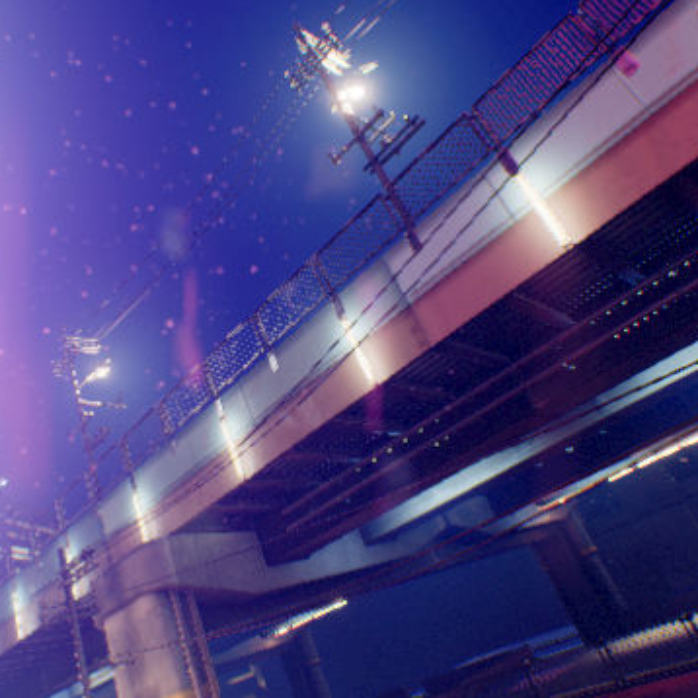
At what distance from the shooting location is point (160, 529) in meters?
19.1

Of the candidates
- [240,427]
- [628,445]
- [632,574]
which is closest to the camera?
[240,427]

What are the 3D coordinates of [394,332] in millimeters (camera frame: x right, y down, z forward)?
(944, -378, 14390)

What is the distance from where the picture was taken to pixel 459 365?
629 inches

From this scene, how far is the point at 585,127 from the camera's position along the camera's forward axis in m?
12.2

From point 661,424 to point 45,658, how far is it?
31124mm

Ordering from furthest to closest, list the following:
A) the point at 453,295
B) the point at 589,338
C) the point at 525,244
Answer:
the point at 589,338
the point at 453,295
the point at 525,244

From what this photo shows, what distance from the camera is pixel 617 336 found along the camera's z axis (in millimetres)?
14928

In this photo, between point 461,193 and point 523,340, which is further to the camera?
point 523,340

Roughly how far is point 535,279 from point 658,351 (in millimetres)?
4026

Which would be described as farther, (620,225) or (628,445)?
(628,445)

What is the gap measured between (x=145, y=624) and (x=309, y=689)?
134ft

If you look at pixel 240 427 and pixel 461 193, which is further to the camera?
pixel 240 427

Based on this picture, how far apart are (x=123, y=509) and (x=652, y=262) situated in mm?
17007

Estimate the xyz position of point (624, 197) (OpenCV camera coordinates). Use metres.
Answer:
(4.75, -2.67, 11.70)

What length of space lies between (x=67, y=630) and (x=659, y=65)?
1142 inches

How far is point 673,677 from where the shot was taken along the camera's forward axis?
719 inches

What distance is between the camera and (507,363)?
16.1 metres

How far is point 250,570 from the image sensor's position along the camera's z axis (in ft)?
66.3

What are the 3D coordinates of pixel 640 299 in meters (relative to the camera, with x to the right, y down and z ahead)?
(6.28, -1.10, 14.70)

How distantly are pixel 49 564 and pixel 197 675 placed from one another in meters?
9.68

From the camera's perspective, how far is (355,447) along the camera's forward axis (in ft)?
60.9

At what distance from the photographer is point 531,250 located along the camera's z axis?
12631 millimetres
